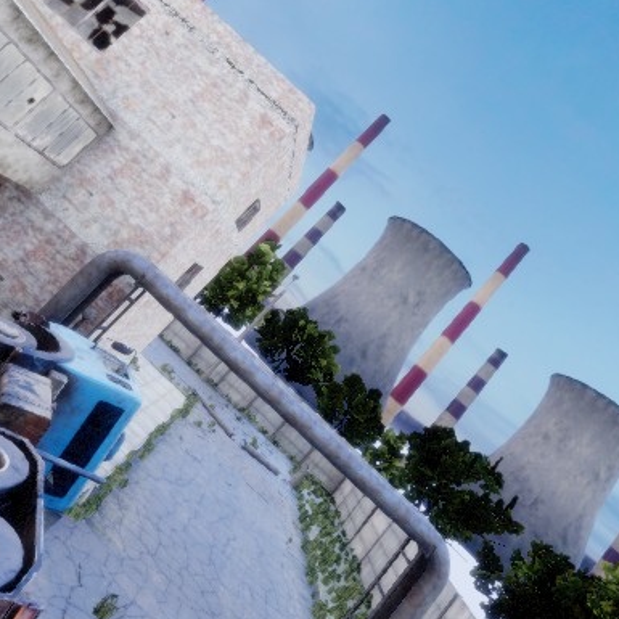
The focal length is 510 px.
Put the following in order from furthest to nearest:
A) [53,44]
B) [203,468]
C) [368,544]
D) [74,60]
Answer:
[368,544]
[203,468]
[74,60]
[53,44]

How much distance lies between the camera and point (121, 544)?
1358 cm

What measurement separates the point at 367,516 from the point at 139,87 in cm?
2702

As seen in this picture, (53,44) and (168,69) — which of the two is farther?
(168,69)

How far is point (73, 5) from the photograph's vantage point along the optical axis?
693 inches

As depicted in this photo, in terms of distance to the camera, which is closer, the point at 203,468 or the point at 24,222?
the point at 24,222

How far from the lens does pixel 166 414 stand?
25.2m

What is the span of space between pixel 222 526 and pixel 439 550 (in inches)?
342

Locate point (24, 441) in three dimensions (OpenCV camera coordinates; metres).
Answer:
(-4.00, 1.79, 7.62)

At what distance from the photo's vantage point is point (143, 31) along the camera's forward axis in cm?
1572

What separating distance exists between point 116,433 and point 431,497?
25.9m

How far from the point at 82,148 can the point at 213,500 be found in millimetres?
13694

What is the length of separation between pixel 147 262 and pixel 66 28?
8.62m

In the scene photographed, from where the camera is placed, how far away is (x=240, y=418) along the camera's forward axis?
36.8 metres

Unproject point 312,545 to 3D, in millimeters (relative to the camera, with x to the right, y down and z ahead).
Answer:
(173, 10885, 25733)

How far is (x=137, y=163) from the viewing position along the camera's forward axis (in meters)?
15.6

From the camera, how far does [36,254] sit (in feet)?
50.4

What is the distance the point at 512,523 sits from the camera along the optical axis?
31.0 m

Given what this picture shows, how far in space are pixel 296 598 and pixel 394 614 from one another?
655 cm

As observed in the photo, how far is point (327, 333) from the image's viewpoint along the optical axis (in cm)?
5019

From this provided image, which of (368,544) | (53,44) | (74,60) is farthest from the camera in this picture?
(368,544)

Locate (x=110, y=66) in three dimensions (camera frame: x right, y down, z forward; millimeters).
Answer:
(-6320, -7742, 15619)

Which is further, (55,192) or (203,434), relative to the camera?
(203,434)
